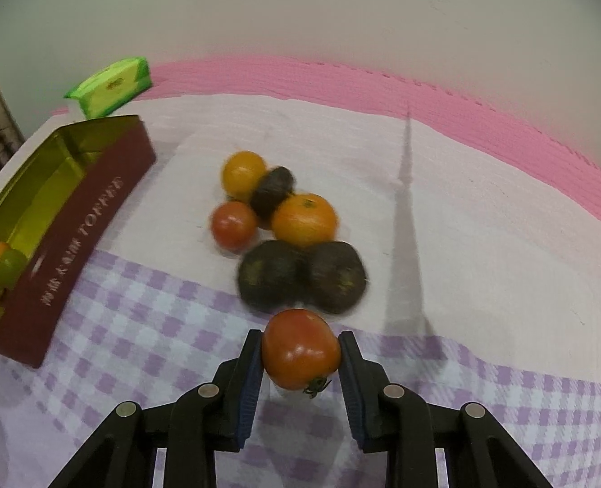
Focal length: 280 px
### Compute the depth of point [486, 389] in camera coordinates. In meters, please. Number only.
0.128

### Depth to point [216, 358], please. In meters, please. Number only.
0.142

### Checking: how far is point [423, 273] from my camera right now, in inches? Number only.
6.7

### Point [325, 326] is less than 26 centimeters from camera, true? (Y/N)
Y

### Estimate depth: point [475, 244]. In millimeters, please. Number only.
188

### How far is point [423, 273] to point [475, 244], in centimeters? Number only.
6.3

